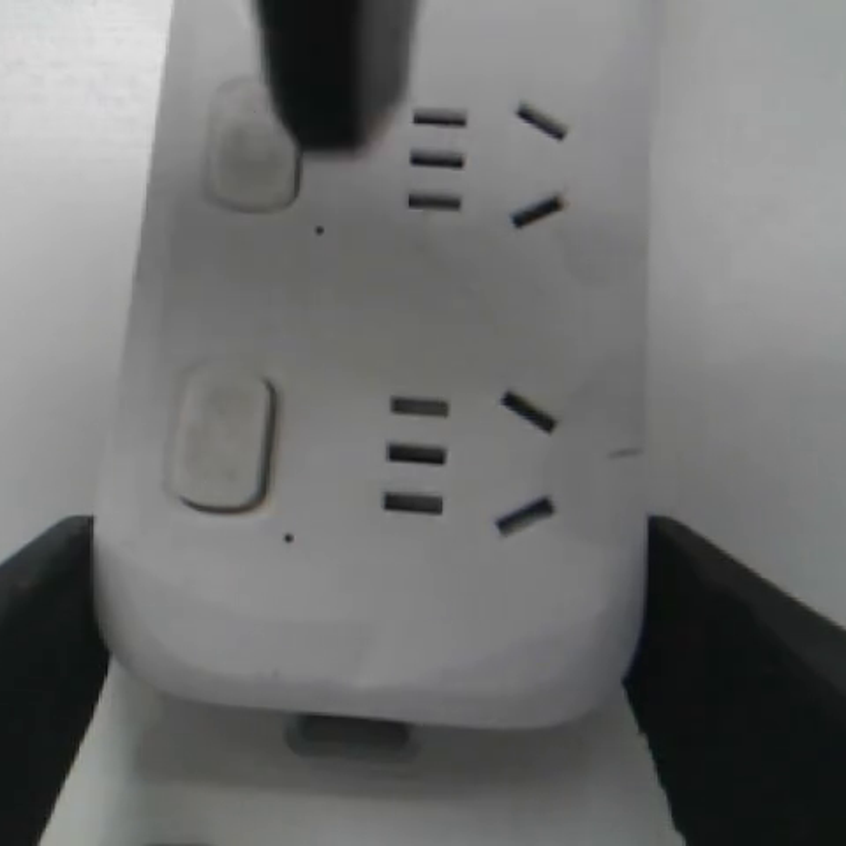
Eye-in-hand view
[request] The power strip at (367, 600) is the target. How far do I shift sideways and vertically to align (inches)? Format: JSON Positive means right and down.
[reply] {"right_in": 0.0, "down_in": -0.5}
